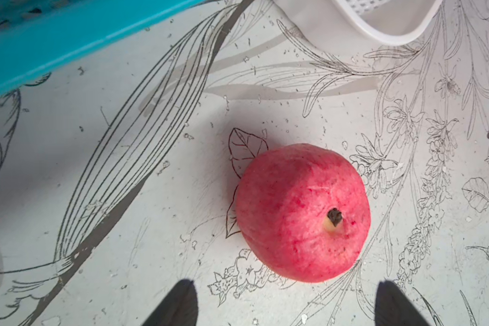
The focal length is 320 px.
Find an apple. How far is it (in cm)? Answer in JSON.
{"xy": [302, 204], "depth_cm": 15.4}
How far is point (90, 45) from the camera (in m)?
0.088
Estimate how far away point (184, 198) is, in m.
0.192
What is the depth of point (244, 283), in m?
0.202
